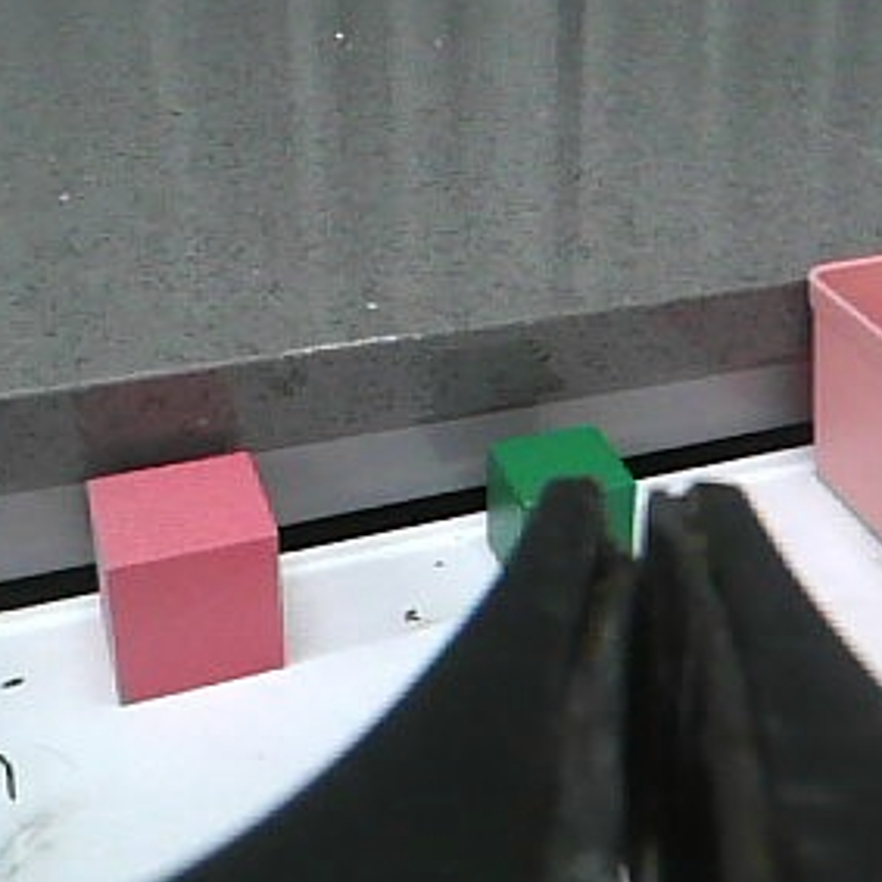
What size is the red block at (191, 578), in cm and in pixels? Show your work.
Real span ≈ 8.1 cm
Endpoints: (171, 464), (209, 679)
Span in the image = √((209 − 171)² + (679 − 464)²) = 218 px
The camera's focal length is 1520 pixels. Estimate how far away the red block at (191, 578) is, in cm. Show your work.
Distance from the camera = focal length × real span / span in the image = 1520 × 8.1 / 218 = 56.5 cm
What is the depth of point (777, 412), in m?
0.732
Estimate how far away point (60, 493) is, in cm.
59.9
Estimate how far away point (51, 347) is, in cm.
60.6
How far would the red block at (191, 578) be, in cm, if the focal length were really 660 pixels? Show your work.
Distance from the camera = focal length × real span / span in the image = 660 × 8.1 / 218 = 24.5 cm
